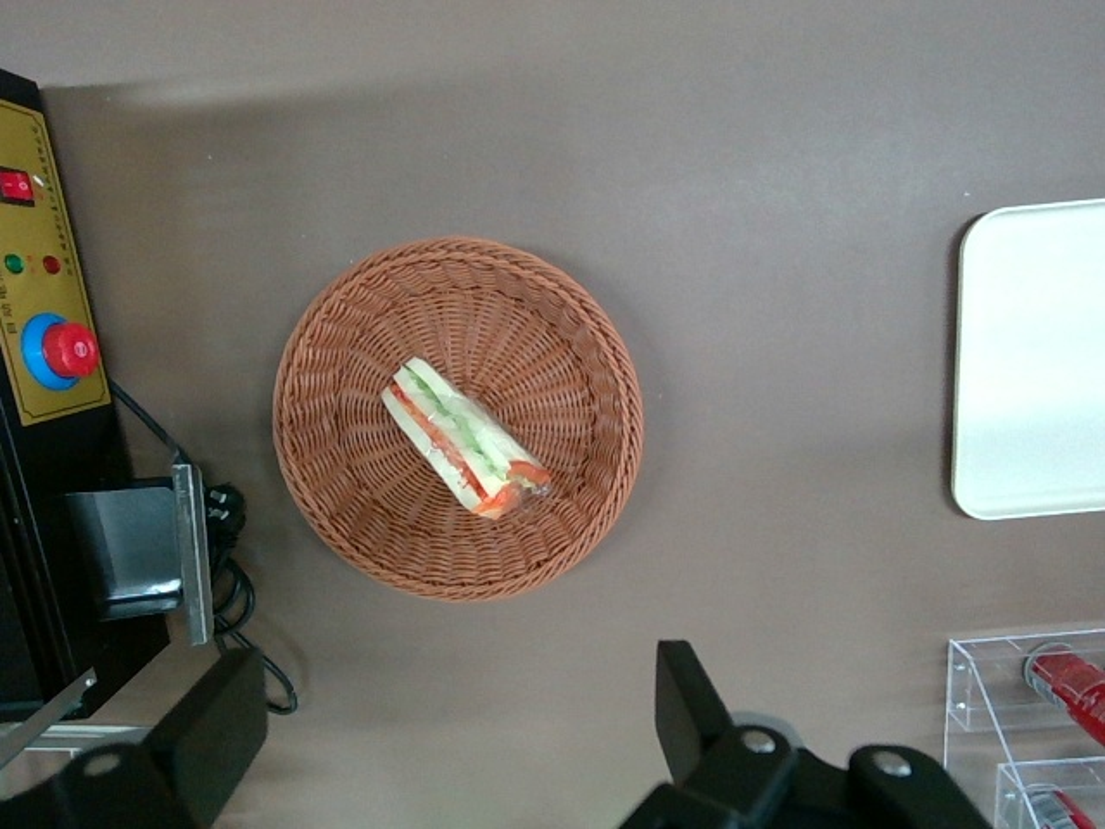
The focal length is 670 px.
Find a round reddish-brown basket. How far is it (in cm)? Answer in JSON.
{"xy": [346, 501], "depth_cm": 57.1}
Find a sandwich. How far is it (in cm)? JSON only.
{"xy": [468, 439], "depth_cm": 48.9}
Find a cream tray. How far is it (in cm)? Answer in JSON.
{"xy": [1036, 363], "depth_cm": 56.6}
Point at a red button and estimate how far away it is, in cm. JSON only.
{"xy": [54, 346], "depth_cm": 50.4}
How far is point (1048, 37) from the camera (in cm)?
51.5
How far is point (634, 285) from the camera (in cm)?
55.8
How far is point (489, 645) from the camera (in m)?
0.631
